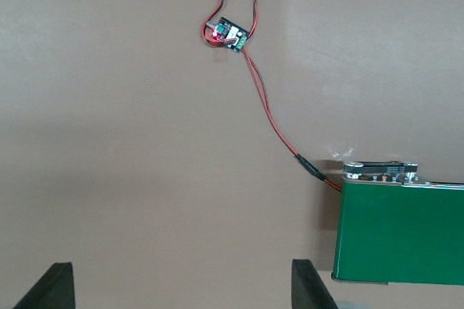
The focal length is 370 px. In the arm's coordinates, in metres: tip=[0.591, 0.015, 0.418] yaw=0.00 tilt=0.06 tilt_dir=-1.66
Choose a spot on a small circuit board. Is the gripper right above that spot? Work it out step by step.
Small circuit board: pixel (227, 30)
Going straight down, the gripper lands at: (203, 130)
Offset right in the picture ≈ 0.041 m
Offset up in the picture ≈ 0.152 m
Picture right, in the arm's axes = (cos(yaw), sin(yaw)) = (cos(0.00), sin(0.00)) = (1.000, 0.000)
Picture up, in the arm's axes = (-sin(yaw), cos(yaw)) = (0.000, 1.000)
Move = offset right * picture right + offset up * picture up = 0.041 * (1.000, 0.000) + 0.152 * (0.000, 1.000) = (0.041, 0.152) m
New position = tip + move = (0.591, 0.015) + (0.041, 0.152) = (0.632, 0.167) m
Length of the move = sqrt(0.041^2 + 0.152^2) = 0.157 m
Lined up (within 0.02 m)? 0.157 >= 0.02, so no
